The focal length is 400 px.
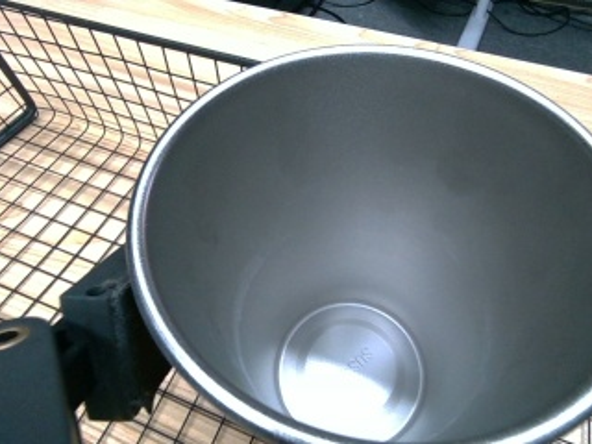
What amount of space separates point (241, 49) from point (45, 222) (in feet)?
0.58

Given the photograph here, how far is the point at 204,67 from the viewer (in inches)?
11.41

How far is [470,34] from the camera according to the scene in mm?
1380

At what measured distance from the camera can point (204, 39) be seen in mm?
311

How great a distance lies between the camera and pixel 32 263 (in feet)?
0.66

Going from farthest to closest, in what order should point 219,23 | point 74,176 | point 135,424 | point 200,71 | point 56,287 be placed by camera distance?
point 219,23
point 200,71
point 74,176
point 56,287
point 135,424

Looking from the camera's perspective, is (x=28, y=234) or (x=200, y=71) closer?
(x=28, y=234)

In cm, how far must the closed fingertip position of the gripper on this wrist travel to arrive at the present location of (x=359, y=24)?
160.0

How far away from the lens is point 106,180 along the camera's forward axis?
230mm

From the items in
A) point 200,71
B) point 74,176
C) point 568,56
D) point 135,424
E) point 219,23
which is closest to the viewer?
point 135,424

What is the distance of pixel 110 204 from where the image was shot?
221 millimetres

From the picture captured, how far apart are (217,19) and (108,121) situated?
13.3 centimetres

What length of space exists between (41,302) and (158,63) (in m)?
0.18

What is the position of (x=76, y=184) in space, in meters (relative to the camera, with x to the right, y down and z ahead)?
(-0.119, -0.021, 0.230)

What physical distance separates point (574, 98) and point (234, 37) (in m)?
0.25

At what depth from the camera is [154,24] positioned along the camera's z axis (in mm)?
328

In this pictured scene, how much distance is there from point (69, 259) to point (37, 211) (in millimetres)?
39

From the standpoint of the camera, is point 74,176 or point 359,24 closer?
point 74,176

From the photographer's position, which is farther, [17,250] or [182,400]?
[17,250]

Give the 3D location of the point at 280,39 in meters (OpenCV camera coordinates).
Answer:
(-0.011, -0.138, 0.306)

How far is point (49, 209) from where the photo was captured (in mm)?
220

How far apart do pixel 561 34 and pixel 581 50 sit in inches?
4.48

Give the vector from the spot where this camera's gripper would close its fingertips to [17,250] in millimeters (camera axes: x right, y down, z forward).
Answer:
(-154, 5, 95)

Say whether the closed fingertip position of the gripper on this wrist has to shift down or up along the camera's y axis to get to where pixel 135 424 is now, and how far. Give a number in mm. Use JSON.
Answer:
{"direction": "down", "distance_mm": 68}

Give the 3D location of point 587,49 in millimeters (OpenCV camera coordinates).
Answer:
(1021, -608, 1314)

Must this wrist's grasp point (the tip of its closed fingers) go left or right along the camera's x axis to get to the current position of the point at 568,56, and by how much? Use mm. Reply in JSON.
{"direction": "right", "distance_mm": 919}

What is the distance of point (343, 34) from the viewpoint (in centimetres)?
30.7
